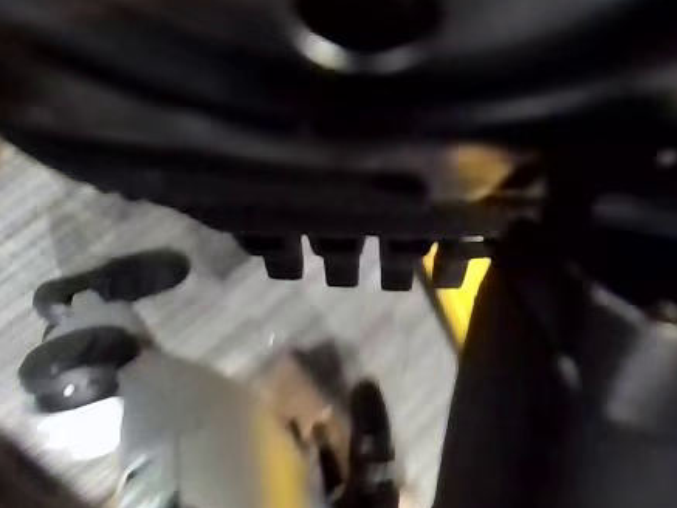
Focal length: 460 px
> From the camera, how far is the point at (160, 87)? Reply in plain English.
Looking through the camera, the point at (160, 87) is about 5.7 cm away.
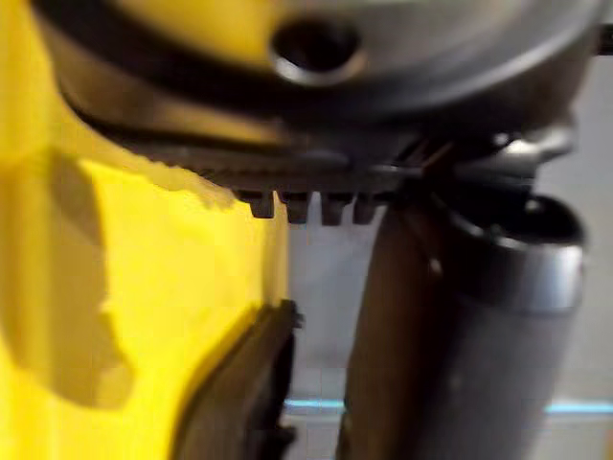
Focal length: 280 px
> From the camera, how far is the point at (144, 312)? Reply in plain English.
Looking through the camera, the point at (144, 312) is about 13.5 cm away.
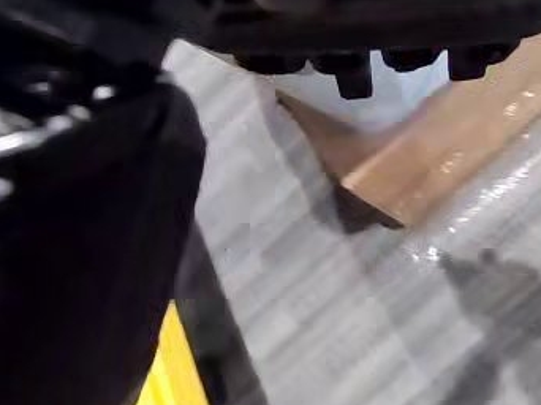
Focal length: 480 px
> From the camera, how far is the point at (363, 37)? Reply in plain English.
Looking through the camera, the point at (363, 37) is about 6.6 cm away.
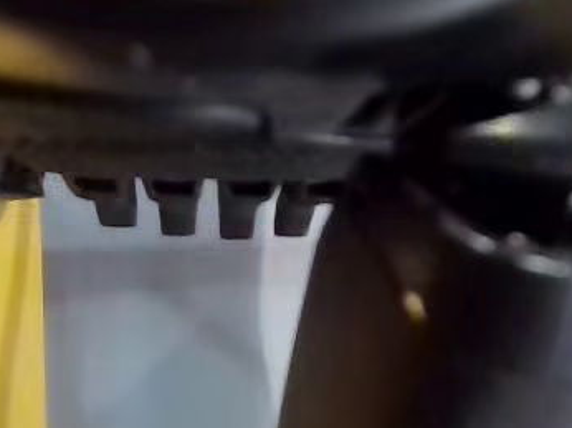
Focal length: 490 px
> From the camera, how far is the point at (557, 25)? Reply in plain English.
Looking through the camera, the point at (557, 25) is about 4.9 cm away.
